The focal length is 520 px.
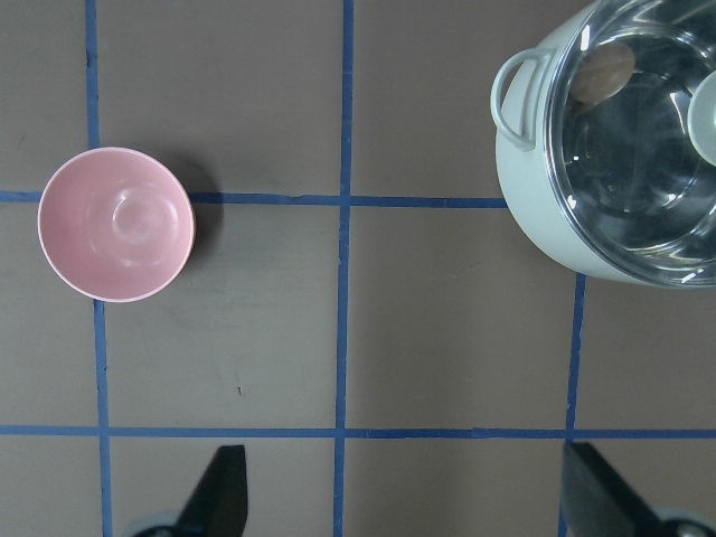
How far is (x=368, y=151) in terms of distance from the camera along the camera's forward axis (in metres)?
0.50

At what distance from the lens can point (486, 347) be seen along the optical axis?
0.53 m

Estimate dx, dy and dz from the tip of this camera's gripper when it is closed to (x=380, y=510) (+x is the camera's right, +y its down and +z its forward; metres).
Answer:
(0.007, 0.198, 0.384)

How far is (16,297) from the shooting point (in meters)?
0.51

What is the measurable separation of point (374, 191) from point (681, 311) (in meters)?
0.34

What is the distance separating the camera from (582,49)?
381mm

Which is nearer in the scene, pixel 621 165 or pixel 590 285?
pixel 621 165

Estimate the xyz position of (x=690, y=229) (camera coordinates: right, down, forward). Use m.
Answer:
(0.295, -0.034, 0.464)

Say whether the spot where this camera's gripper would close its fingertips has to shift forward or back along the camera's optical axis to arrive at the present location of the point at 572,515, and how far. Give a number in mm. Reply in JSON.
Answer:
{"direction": "back", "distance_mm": 21}

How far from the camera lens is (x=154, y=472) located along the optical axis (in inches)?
21.02

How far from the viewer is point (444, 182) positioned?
507mm

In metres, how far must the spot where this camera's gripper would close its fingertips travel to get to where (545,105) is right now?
0.32

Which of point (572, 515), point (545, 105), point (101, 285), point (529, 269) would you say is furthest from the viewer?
point (529, 269)

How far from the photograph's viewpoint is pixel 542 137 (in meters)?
0.40

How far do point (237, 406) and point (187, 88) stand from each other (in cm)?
31.6

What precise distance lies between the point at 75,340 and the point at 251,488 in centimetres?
23.3

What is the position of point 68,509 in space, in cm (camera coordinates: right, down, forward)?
(-30.6, 25.2, 53.6)

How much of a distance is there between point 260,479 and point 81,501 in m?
0.19

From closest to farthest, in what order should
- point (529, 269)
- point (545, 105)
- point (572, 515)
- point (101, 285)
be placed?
point (572, 515)
point (545, 105)
point (101, 285)
point (529, 269)

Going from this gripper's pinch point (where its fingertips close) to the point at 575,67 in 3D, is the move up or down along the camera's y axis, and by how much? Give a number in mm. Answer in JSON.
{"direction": "up", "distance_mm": 207}

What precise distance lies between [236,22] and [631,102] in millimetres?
371

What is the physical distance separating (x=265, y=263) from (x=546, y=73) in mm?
300

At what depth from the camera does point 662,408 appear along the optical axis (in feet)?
1.77

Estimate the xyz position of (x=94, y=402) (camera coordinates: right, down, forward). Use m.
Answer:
(-0.272, 0.137, 0.523)

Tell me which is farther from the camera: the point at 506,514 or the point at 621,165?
the point at 506,514

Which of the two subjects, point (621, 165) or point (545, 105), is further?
point (621, 165)

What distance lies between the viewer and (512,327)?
52.5cm
